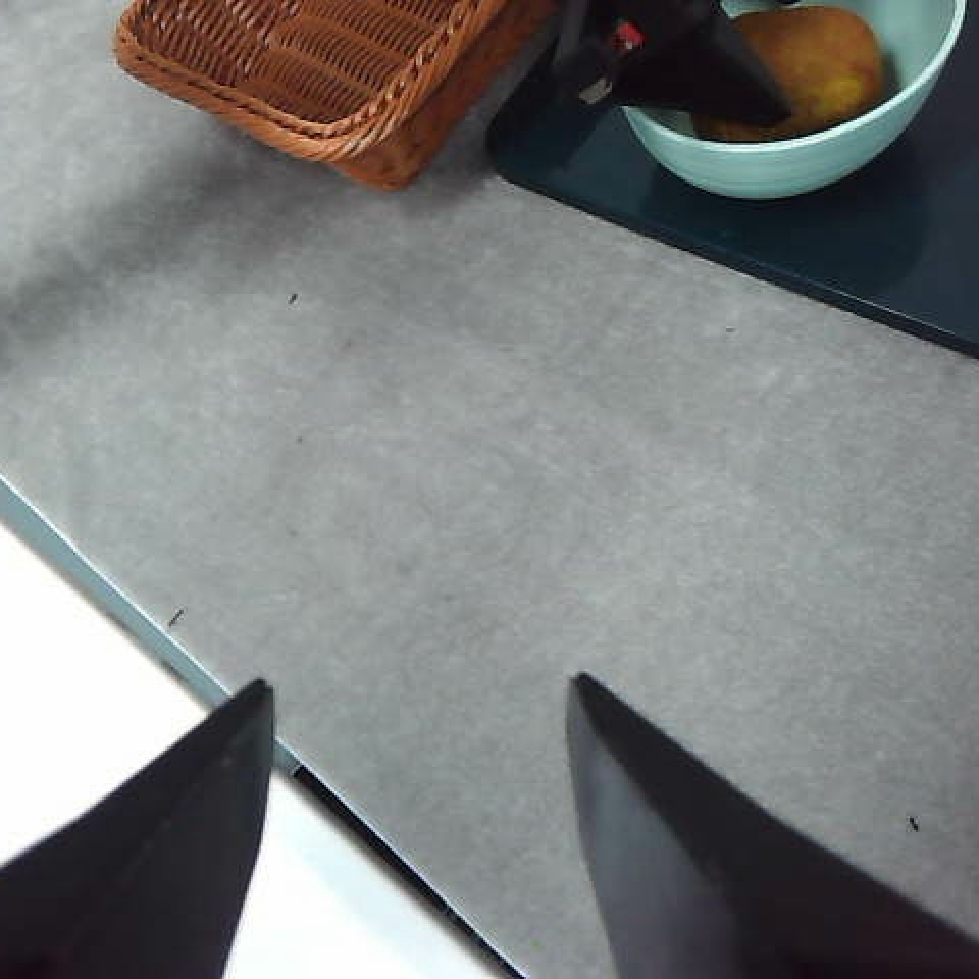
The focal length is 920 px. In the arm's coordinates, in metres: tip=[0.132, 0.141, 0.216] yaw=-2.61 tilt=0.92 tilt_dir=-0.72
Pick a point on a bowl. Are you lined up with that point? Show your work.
Bowl: pixel (806, 153)
Where the gripper would land if it went straight down: (653, 864)
Offset right in the image ≈ 0.083 m
Offset up in the image ≈ 0.214 m
Image right, in the arm's axes = (cos(yaw), sin(yaw)) = (cos(-2.61), sin(-2.61)) = (-0.862, -0.507)
Image up, in the arm's axes = (-sin(yaw), cos(yaw)) = (0.507, -0.862)
Move = offset right × image right + offset up × image up = 0.083 × (-0.862, -0.507) + 0.214 × (0.507, -0.862) = (0.037, -0.227) m
Target = tip + move = (0.132, 0.141) + (0.037, -0.227) = (0.169, -0.086) m
Length of the move = √(0.037² + (-0.227)²) = 0.230 m
Lined up (within 0.02 m)? 0.230 ≥ 0.02, so no
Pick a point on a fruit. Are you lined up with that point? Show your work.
Fruit: pixel (806, 72)
Where the gripper would land if it went straight down: (653, 864)
Offset right in the image ≈ 0.091 m
Offset up in the image ≈ 0.257 m
Image right, in the arm's axes = (cos(yaw), sin(yaw)) = (cos(-2.61), sin(-2.61)) = (-0.862, -0.507)
Image up, in the arm's axes = (-sin(yaw), cos(yaw)) = (0.507, -0.862)
Move = offset right × image right + offset up × image up = 0.091 × (-0.862, -0.507) + 0.257 × (0.507, -0.862) = (0.052, -0.268) m
Target = tip + move = (0.132, 0.141) + (0.052, -0.268) = (0.184, -0.127) m
Length of the move = √(0.052² + (-0.268)²) = 0.273 m
Lined up (within 0.02 m)? 0.273 ≥ 0.02, so no
